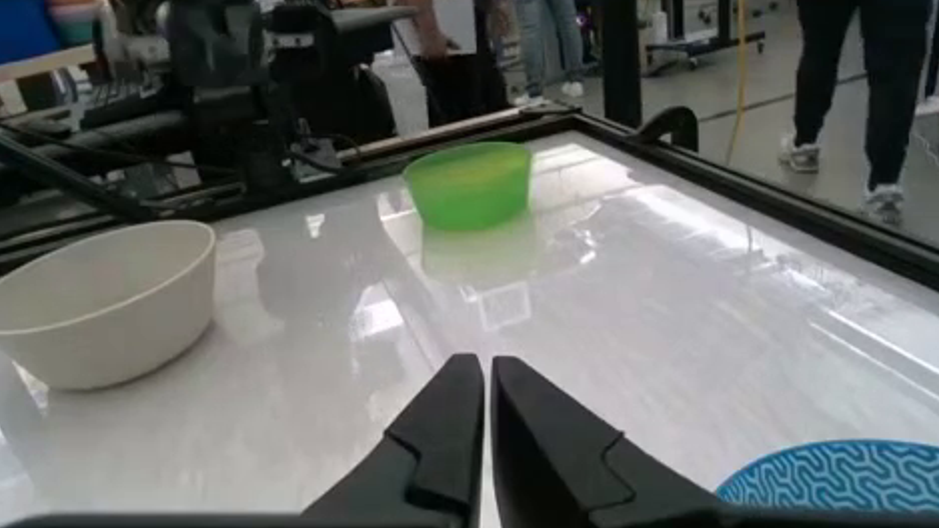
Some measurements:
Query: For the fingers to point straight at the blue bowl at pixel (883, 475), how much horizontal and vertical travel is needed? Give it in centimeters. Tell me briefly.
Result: Shift 13.5 cm to the right and 7.3 cm down.
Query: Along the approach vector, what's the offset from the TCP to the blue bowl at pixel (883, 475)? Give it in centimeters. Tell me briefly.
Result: 6.9 cm forward.
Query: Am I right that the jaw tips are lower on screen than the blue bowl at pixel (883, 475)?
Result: No.
